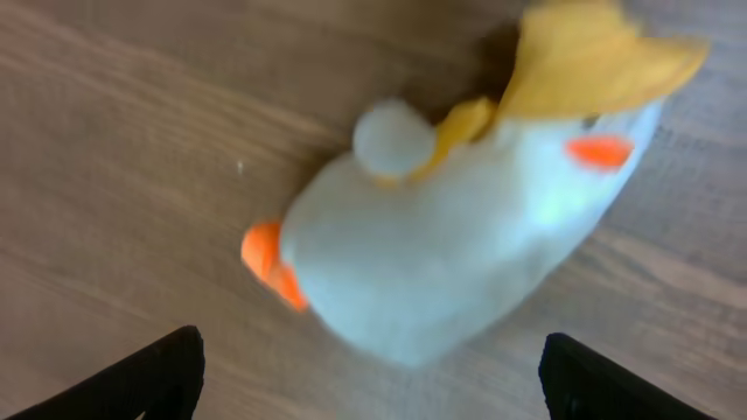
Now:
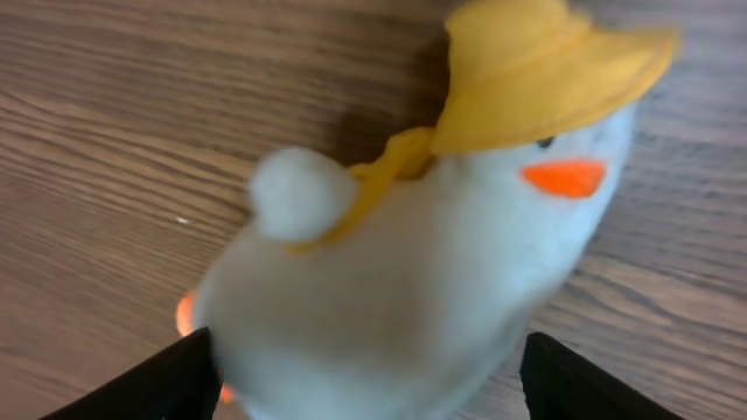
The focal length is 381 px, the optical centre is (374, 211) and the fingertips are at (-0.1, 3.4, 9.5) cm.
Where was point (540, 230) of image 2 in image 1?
[573, 192]
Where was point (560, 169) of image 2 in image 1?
[598, 145]
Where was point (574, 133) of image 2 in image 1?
[615, 116]
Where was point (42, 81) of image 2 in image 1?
[125, 26]
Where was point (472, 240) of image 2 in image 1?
[520, 195]
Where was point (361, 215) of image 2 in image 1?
[434, 164]
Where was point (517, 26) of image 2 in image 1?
[581, 25]
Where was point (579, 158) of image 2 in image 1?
[615, 136]
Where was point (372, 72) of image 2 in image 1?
[437, 50]
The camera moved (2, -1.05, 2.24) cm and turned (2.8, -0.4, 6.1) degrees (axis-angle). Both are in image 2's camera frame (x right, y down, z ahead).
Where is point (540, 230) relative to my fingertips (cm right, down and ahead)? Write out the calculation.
Match in image 1: (573, 192)
Lens distortion: small
With the camera's turn undone = (573, 192) rotated by (-2.8, 0.4, -6.1) degrees = (574, 189)
Shift in y = 189 - 230 = -41 px
Pixels from centre = 189 - 211 = -22 px
Depth = (focal length × move down - pixels from centre × move ahead) / shift = (381 × (-1.05) - (-22) × 2.24) / (-41) = (-400.05 - (-49.28)) / (-41) = -350.77 / (-41) = 8.6 cm
Right of the camera = (x - centre x) × depth / focal length = (540 - 374) × 8.6 / 381 = 3.7 cm
Down from the camera = (y - centre y) × depth / focal length = (230 - 211) × 8.6 / 381 = 0.4 cm
From the fingertips = (right, down, depth) - fingertips = (3.7, 0.4, 8.6) - (-0.1, 3.4, 9.5) = (3.8, -3.0, -0.9) cm
Between the fingers? no
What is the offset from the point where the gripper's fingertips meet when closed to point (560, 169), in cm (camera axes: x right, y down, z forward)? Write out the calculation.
Match in image 1: (598, 145)
Lens distortion: small
With the camera's turn undone = (598, 145) rotated by (-2.8, 0.4, -6.1) degrees = (592, 140)
Shift in x = 592 - 560 = 32 px
Pixels from centre = 592 - 374 = 218 px
Depth = (focal length × move right - pixels from centre × move ahead) / shift = (381 × 2 - 218 × 2.24) / 32 = (762 - 488.32) / 32 = 273.68 / 32 = 8.6 cm
Right of the camera = (x - centre x) × depth / focal length = (560 - 374) × 8.6 / 381 = 4.2 cm
Down from the camera = (y - centre y) × depth / focal length = (169 - 211) × 8.6 / 381 = -0.9 cm
From the fingertips = (right, down, depth) - fingertips = (4.2, -0.9, 8.6) - (-0.1, 3.4, 9.5) = (4.3, -4.3, -0.9) cm
Between the fingers? no
